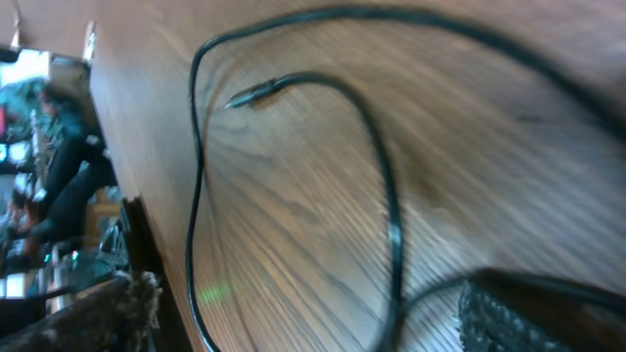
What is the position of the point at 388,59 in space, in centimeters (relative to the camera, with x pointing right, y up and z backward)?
(3.1, 4.5, -12.4)

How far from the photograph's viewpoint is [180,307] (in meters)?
0.288

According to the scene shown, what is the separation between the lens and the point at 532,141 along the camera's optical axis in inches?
3.54

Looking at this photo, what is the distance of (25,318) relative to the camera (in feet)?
0.726

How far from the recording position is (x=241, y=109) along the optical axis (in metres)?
0.204

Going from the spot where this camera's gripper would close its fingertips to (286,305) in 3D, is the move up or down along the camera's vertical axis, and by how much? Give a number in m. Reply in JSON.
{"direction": "down", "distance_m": 0.037}

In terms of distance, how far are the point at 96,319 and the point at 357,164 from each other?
102 millimetres

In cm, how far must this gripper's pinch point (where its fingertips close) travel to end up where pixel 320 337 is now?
7.6

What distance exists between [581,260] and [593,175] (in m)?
0.022

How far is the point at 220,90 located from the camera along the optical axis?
0.225 metres

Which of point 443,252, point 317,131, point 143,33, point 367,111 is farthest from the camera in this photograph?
point 143,33

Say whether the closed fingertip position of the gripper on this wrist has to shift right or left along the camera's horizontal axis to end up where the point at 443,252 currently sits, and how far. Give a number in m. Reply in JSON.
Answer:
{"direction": "right", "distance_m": 0.046}

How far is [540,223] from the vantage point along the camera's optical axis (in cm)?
8.9

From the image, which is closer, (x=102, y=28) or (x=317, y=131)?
(x=317, y=131)

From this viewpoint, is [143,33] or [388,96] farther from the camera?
[143,33]

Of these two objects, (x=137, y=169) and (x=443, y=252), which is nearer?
(x=443, y=252)

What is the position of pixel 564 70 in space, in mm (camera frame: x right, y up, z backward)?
(68, 28, -84)

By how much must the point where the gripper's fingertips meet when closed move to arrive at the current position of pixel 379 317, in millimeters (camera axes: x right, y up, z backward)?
(28, -24, -35)

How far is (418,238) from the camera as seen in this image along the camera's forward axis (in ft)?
0.381

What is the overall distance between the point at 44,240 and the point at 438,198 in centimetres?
198.6

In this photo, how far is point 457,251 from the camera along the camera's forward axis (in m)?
0.106

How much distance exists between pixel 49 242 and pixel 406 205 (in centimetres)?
196.3

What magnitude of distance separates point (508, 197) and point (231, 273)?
179 millimetres

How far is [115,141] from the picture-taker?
46.7 centimetres

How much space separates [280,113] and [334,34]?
0.051 meters

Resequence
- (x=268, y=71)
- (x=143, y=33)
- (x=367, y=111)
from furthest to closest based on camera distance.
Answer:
(x=143, y=33)
(x=268, y=71)
(x=367, y=111)

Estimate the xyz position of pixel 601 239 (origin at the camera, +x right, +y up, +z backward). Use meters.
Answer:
(0.074, -0.016, -0.080)
